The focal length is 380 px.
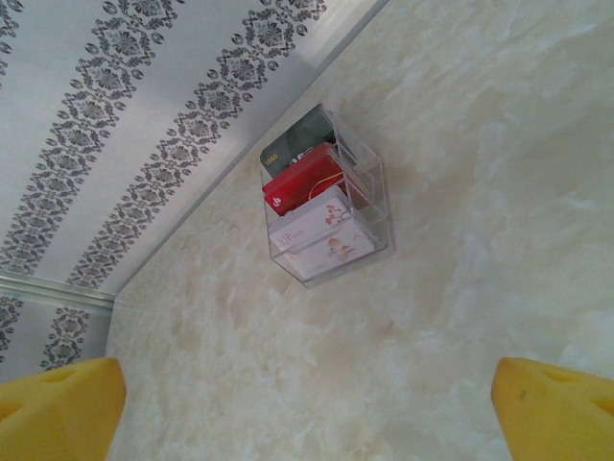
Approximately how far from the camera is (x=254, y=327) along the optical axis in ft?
1.359

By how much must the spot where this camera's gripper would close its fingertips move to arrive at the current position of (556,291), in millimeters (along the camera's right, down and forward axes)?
(137, -4, 113)

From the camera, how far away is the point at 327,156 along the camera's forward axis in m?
0.298

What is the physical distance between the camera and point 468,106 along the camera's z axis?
0.955 ft

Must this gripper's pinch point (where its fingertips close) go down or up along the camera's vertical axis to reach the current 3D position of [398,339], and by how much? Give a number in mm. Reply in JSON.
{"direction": "down", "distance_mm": 41}

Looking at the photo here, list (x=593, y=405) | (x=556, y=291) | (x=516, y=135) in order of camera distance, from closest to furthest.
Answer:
(x=593, y=405) → (x=556, y=291) → (x=516, y=135)

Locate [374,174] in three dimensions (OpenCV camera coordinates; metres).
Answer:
(0.059, -0.052, 0.329)

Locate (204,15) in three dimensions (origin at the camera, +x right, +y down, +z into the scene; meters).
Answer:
(-0.121, -0.259, 0.443)

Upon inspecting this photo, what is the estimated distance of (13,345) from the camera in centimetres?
76.7

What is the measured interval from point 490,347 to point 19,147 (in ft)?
2.194

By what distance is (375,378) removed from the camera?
27.7 centimetres

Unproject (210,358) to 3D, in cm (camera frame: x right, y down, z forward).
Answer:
(-11.9, 15.3, 46.5)

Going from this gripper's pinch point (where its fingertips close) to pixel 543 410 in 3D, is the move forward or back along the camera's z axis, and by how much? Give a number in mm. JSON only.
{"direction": "back", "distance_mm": 18}

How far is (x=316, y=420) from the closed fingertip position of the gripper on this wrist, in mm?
242

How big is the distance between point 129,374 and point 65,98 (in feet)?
1.509

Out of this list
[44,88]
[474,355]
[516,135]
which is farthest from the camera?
[44,88]

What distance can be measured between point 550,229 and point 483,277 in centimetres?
4.8

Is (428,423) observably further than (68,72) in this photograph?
No

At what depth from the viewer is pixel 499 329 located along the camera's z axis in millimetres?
223

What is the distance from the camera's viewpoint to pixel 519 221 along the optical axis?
234mm

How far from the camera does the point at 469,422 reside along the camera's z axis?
0.218 m

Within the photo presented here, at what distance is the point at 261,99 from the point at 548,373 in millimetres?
521

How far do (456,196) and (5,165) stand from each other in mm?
665

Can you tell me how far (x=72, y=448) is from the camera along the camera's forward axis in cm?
7.4

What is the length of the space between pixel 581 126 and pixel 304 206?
0.197m

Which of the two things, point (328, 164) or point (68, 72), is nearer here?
point (328, 164)
